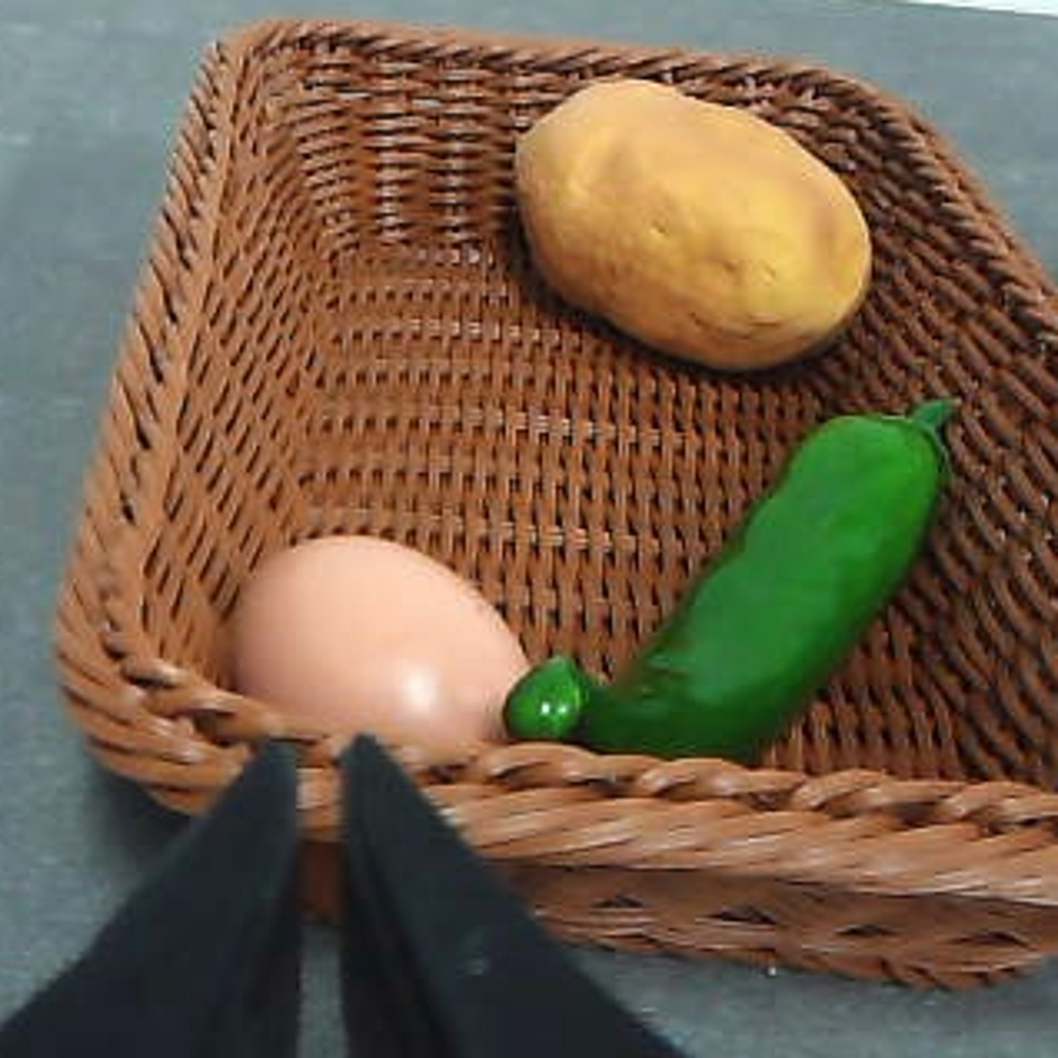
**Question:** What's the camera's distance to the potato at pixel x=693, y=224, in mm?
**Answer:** Estimated at 359 mm.

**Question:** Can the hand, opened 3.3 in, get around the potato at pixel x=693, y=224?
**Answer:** yes

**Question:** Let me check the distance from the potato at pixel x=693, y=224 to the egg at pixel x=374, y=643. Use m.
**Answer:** I'd say 0.163 m.

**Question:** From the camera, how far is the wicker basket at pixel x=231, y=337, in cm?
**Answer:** 31.6 cm, roughly.

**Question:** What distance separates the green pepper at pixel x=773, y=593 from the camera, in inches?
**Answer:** About 10.9 in from the camera.

